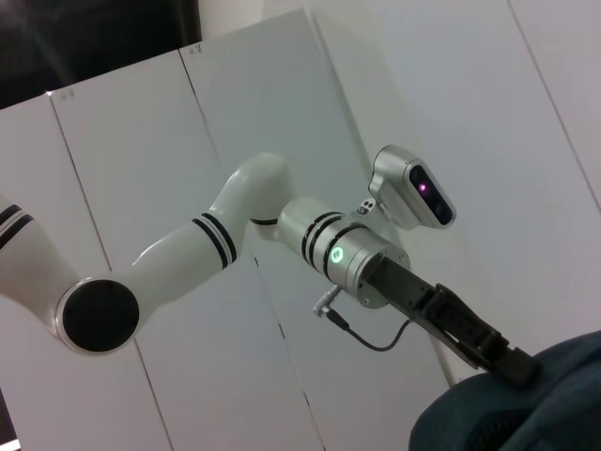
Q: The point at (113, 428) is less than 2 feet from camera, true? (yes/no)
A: no
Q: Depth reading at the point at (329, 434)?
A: about 4.7 feet
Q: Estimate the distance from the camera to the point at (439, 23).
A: about 2.9 feet
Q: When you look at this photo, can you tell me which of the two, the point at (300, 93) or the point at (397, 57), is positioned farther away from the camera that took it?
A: the point at (300, 93)
